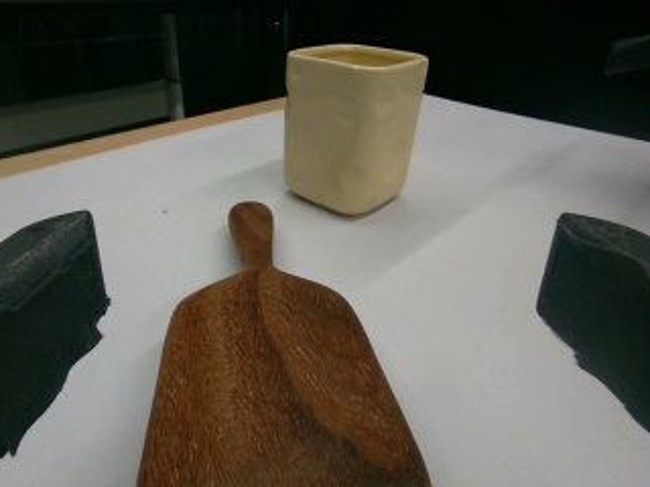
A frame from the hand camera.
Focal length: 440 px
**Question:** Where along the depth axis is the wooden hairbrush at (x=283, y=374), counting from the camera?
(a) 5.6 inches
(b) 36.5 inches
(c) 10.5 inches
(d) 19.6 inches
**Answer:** a

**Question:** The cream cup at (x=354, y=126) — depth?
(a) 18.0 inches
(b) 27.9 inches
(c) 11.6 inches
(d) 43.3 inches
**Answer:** c

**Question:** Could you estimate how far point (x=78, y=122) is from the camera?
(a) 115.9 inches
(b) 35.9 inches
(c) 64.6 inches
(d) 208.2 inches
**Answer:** c

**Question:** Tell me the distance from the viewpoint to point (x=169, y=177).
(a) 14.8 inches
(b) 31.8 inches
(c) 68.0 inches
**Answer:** a

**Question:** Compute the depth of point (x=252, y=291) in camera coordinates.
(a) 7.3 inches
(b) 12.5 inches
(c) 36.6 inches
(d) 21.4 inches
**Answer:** a

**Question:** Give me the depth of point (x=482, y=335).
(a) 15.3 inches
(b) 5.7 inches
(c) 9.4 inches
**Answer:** c

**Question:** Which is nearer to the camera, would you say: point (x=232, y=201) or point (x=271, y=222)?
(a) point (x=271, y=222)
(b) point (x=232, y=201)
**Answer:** a

